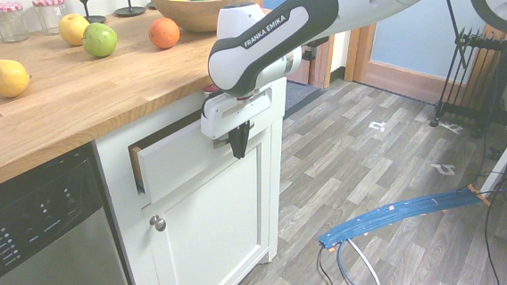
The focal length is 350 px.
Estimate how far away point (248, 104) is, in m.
0.756
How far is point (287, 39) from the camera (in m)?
0.478
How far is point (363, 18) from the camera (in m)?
0.451
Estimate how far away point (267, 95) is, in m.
0.796
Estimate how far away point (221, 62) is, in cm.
55.3
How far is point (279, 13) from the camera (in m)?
0.475
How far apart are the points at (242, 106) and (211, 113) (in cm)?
9.0
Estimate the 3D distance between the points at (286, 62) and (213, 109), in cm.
17.3
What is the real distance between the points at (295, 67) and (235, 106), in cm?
16.4
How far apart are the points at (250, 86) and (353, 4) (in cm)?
19.7
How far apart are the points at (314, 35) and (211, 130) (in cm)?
31.4
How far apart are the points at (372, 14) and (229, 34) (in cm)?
27.7
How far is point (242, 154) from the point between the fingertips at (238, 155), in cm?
1.1
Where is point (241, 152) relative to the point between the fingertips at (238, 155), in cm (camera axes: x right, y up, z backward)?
0.6, 0.8, 1.6
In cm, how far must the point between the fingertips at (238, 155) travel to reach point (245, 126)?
7.9
